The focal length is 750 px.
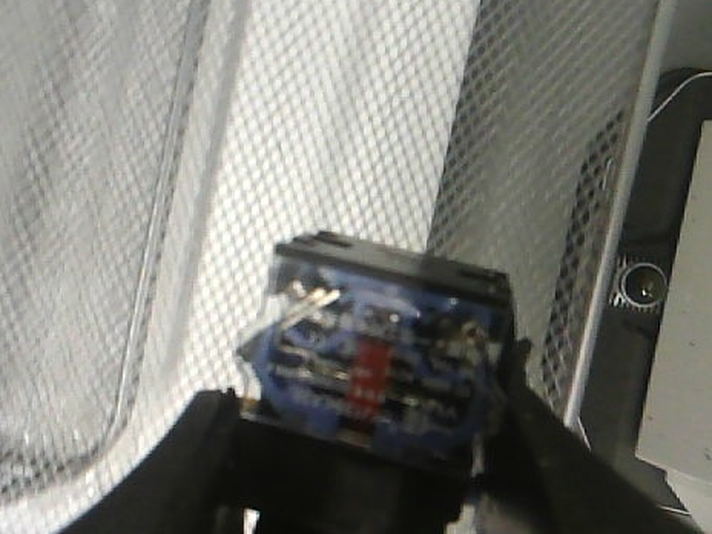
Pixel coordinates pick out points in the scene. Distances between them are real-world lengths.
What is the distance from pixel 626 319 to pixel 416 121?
0.71 m

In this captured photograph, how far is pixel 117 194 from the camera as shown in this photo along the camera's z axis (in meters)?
0.29

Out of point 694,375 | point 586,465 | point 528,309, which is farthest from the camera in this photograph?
point 694,375

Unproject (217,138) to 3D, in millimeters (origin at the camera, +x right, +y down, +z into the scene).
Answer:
(-54, -50, 296)

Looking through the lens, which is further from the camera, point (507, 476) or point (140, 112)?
point (140, 112)

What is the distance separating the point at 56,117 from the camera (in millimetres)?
295

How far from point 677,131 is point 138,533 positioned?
3.154 ft

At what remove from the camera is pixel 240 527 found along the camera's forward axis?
112 mm

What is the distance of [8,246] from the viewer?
0.30 m

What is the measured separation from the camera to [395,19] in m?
0.29

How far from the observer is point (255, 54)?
0.960ft

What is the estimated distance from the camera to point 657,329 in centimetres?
90.1

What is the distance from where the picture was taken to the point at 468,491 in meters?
0.12

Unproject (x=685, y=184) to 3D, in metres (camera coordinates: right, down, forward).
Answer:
(0.400, -0.100, 0.916)

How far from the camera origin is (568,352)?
0.23m

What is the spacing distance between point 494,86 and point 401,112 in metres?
0.04

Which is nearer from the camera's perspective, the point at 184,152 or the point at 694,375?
the point at 184,152

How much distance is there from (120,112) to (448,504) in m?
0.23

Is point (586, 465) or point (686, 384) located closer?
point (586, 465)

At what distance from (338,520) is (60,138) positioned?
236 mm

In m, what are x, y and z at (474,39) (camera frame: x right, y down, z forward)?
(0.045, -0.087, 0.286)

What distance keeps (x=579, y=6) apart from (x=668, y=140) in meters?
0.72

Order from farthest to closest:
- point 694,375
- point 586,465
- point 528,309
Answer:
point 694,375, point 528,309, point 586,465
